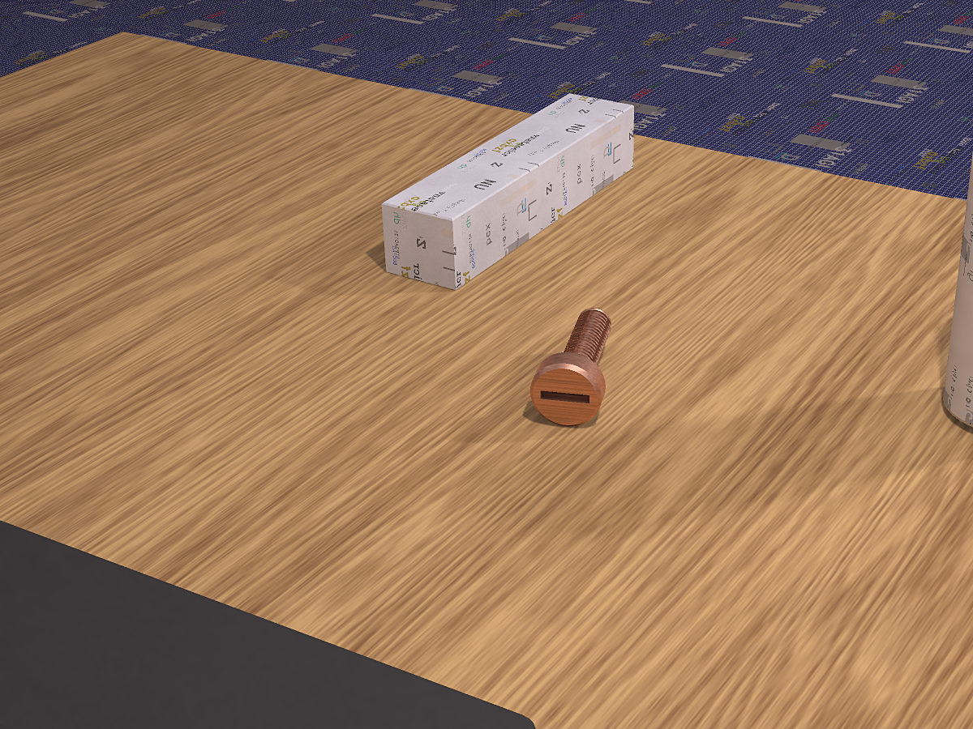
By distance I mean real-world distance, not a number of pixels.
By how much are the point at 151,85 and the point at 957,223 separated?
541mm

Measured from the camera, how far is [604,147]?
0.890 meters

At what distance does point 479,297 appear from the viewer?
78.8cm

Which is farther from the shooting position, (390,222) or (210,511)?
(390,222)

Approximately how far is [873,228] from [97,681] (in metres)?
0.490

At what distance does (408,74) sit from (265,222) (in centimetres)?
236.1

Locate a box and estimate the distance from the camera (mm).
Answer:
(507, 190), 813 mm

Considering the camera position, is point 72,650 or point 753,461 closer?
point 72,650

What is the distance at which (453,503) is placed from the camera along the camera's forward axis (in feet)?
2.071

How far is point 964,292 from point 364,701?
0.298 metres

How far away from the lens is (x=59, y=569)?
0.581 m

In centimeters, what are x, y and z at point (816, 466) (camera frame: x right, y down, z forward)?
(13.2, 4.1, 64.6)

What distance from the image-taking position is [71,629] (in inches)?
21.65

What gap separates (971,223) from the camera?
63.1 cm

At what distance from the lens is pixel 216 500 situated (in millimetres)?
638

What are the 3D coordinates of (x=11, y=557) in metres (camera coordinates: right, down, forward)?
(-0.173, 0.071, 0.588)

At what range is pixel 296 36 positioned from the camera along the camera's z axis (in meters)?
3.432
